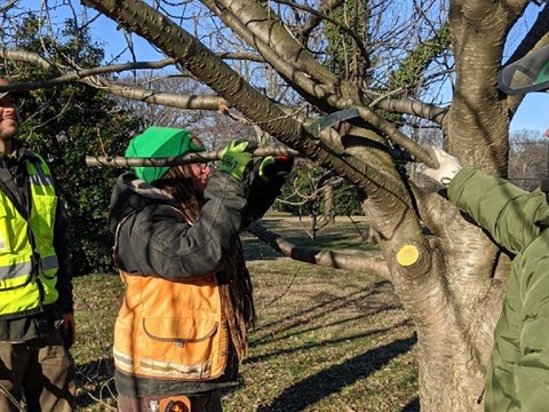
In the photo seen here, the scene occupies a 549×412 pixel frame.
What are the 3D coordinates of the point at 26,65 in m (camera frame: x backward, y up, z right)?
(-2.78, 0.70, -1.23)

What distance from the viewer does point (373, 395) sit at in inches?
185

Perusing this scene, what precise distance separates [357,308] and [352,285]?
176 centimetres

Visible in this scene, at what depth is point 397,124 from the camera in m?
3.22

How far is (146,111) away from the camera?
38.5 feet

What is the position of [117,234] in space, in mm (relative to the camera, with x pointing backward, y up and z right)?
(-2037, -101, -566)

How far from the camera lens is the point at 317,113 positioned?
2.68 meters

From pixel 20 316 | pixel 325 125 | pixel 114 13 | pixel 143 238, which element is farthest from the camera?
pixel 20 316

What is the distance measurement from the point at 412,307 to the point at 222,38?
1574 millimetres

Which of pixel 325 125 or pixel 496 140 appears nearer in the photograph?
pixel 325 125

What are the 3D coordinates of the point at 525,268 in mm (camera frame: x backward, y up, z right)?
(-1268, -134, 537)

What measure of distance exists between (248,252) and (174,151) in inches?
482

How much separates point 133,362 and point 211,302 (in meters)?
0.35

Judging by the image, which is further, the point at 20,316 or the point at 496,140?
the point at 20,316

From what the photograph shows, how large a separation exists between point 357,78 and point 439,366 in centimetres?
109

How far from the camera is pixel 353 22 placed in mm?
2362

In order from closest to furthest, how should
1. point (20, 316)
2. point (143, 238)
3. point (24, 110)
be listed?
point (143, 238), point (20, 316), point (24, 110)

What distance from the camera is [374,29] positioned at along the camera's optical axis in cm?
301

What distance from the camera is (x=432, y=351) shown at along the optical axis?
6.84 ft

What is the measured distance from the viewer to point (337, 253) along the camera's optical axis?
8.15 feet

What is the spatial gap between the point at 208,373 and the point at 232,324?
19cm

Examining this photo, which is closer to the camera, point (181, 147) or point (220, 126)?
point (181, 147)

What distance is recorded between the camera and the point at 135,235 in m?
1.94
